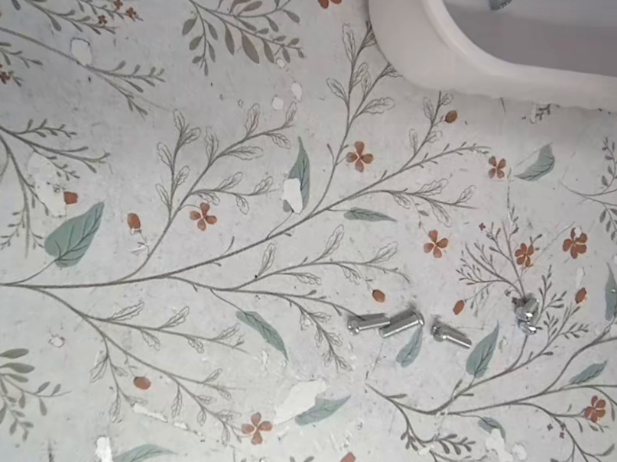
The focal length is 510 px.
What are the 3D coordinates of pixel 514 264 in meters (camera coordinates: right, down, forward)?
(0.112, 0.019, 0.302)

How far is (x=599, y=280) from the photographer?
0.323m

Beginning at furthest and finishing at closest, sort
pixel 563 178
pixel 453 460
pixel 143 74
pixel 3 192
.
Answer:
pixel 563 178
pixel 453 460
pixel 143 74
pixel 3 192

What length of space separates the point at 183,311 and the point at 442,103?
170mm

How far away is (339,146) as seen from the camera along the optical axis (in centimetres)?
26.8

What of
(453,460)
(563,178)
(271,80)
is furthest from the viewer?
(563,178)

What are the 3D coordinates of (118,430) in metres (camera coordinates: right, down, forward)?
(-0.090, 0.088, 0.228)

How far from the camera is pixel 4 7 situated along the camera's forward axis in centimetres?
21.3

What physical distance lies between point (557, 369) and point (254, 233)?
195 mm

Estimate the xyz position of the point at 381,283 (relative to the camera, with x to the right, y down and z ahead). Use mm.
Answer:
(36, 27, 275)

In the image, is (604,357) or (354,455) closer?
(354,455)

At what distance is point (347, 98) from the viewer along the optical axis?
269 mm

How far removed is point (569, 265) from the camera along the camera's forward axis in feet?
1.035

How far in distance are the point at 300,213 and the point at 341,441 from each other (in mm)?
113

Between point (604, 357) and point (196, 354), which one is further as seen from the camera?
point (604, 357)

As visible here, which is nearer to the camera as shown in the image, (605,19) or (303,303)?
(303,303)

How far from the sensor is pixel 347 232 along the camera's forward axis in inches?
10.57

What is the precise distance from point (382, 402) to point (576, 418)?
0.127 m

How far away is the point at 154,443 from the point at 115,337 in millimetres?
52

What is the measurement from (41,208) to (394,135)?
6.93 inches

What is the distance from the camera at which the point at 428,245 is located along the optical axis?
28.5cm

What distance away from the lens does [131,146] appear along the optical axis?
23.1 cm

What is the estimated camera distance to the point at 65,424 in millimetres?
220
